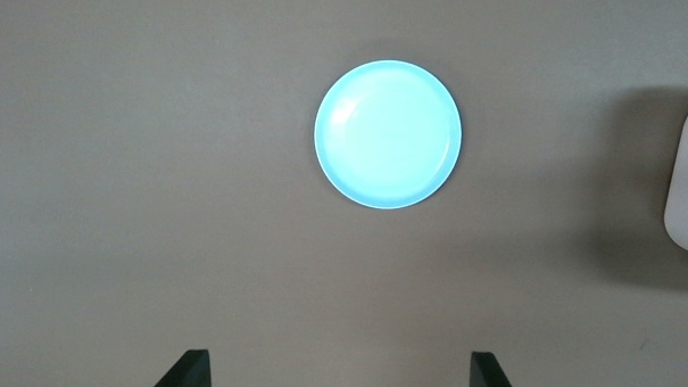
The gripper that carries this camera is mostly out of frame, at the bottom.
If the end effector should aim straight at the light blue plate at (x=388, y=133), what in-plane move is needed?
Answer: For a straight-on approach to the light blue plate, shift the end effector 3.6 cm to the right and 12.4 cm up.
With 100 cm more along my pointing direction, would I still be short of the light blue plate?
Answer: no
